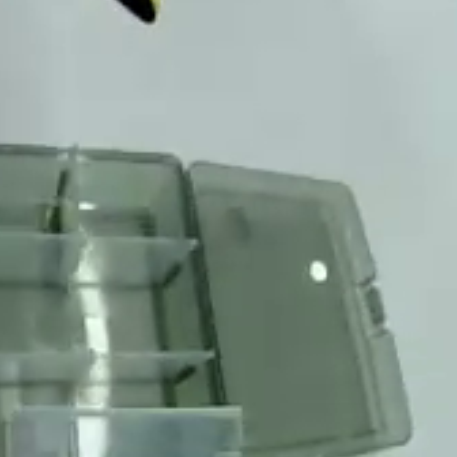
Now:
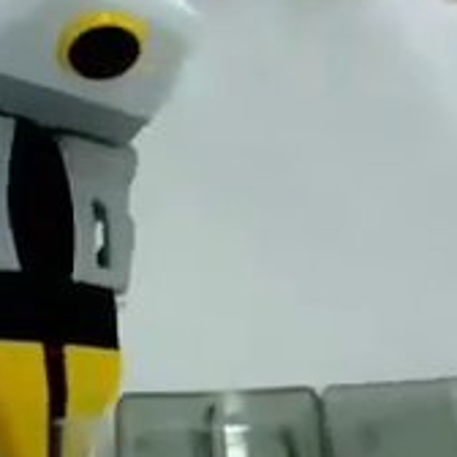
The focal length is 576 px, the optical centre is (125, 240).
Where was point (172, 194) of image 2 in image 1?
out of view
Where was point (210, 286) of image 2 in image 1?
[71, 66]
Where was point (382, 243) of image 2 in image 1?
[257, 53]
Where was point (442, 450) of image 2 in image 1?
[316, 251]
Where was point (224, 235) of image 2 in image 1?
[90, 21]
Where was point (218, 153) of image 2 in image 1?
out of view
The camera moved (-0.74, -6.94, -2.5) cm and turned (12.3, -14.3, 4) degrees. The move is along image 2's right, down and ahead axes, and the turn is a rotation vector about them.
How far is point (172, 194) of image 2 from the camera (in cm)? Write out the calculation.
Same point in image 1: out of view, so can't triangulate
Depth ≈ 47.8 cm
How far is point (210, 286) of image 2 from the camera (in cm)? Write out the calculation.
Same point in image 1: (71, 66)
Lens distortion: too large to triangulate
Depth ≈ 41.7 cm
